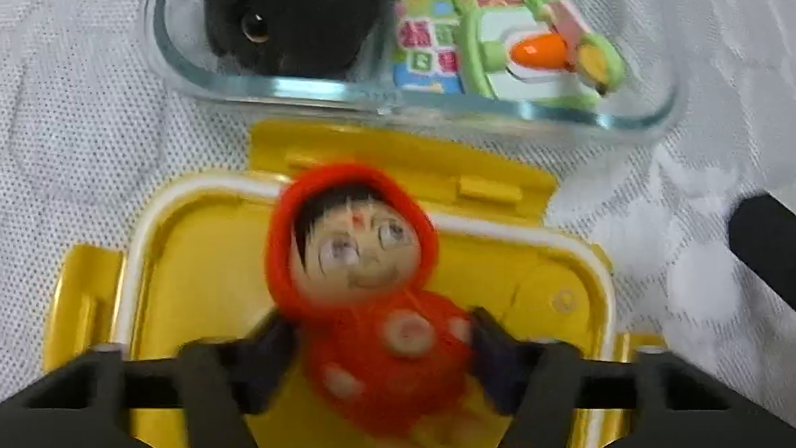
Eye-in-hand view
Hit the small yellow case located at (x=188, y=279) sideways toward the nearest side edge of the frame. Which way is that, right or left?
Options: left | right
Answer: left
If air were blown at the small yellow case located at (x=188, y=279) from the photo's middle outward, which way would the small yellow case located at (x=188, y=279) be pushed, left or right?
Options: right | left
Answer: left
